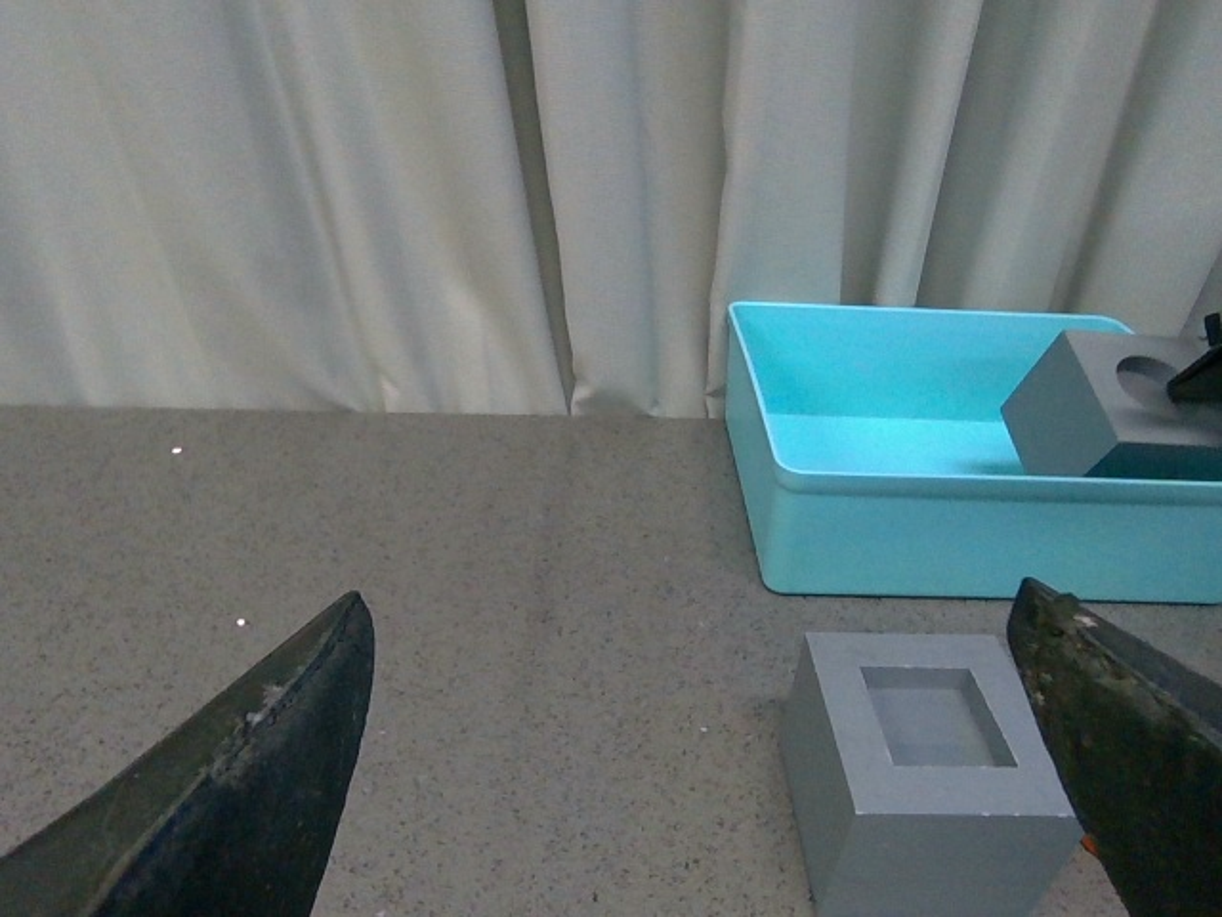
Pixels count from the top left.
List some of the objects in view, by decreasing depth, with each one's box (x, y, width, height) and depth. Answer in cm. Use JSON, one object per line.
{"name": "light blue bin", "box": [726, 302, 496, 302], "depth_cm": 62.9}
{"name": "gray block", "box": [1002, 331, 220, 149], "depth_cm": 44.4}
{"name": "gray block", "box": [781, 632, 300, 285], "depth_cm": 28.7}

